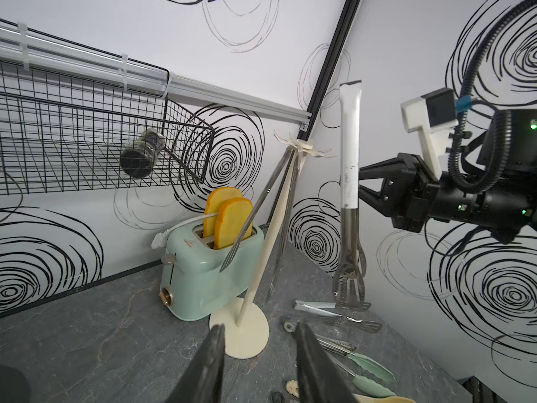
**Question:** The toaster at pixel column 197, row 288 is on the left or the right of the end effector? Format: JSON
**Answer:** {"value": "left"}

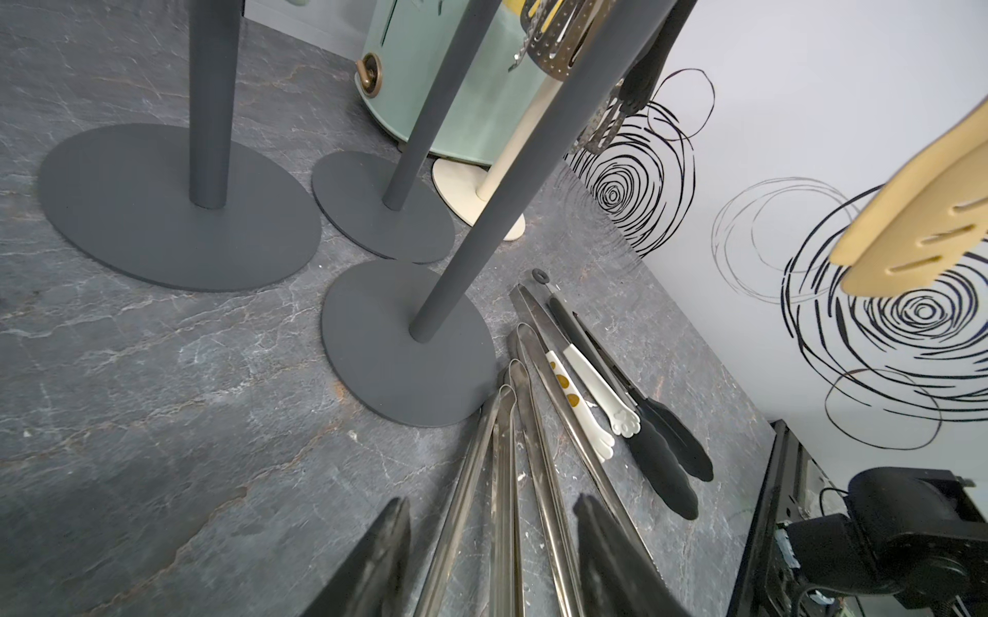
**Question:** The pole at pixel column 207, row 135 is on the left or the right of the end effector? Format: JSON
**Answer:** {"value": "left"}

